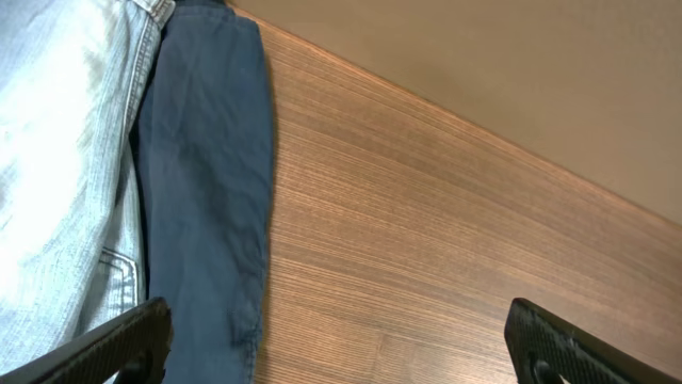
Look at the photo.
the dark blue garment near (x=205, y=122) along-axis offset from fingertips ... 227 millimeters
side shift to align with the dark blue garment ... left by 119 millimeters
